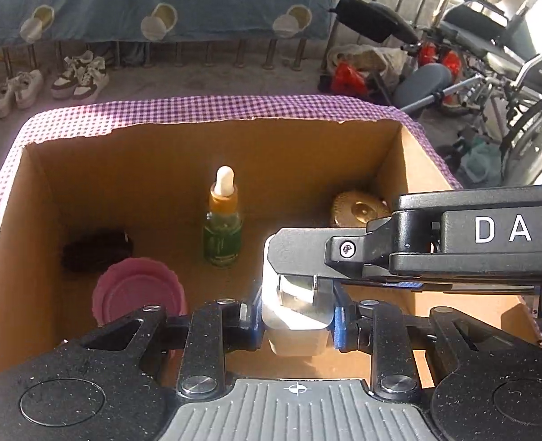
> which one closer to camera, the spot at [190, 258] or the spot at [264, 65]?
The spot at [190, 258], it seems.
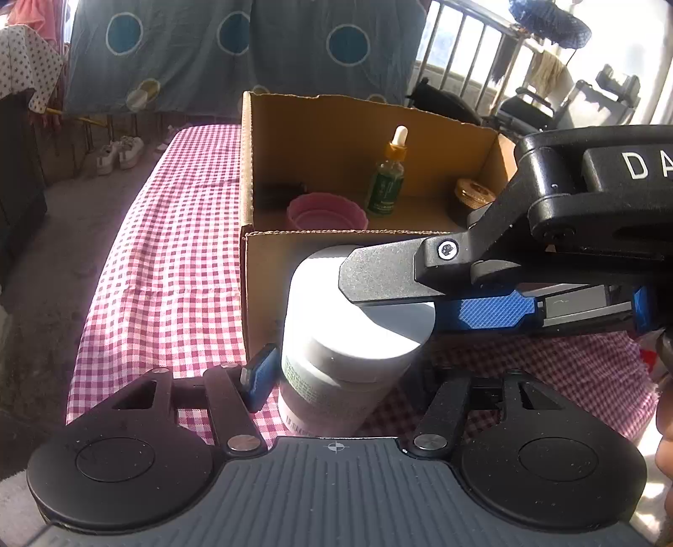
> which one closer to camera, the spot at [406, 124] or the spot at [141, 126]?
The spot at [406, 124], it seems.
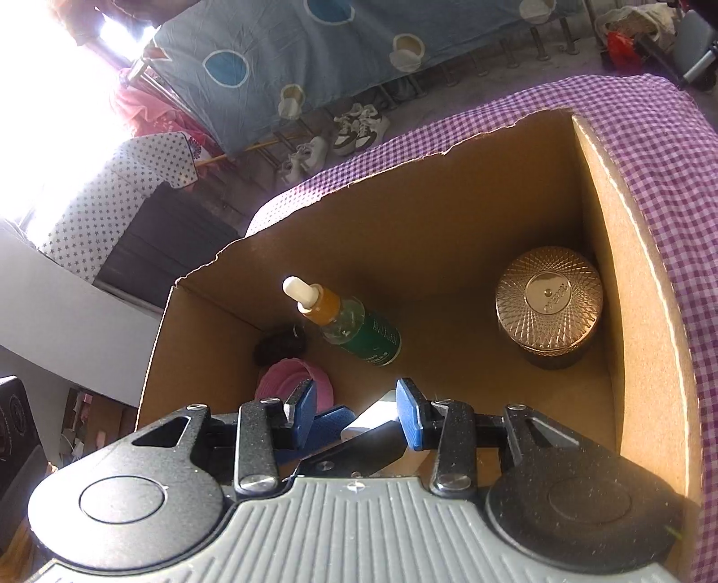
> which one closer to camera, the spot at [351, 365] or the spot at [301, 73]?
The spot at [351, 365], it seems.
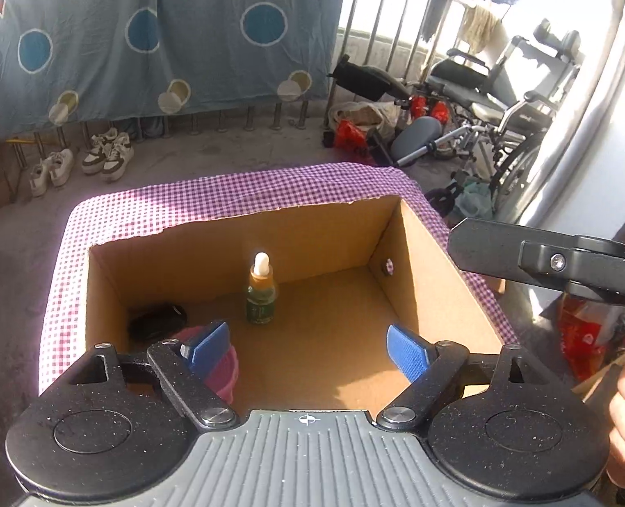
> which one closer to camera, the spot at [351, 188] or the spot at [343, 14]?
The spot at [351, 188], it seems.
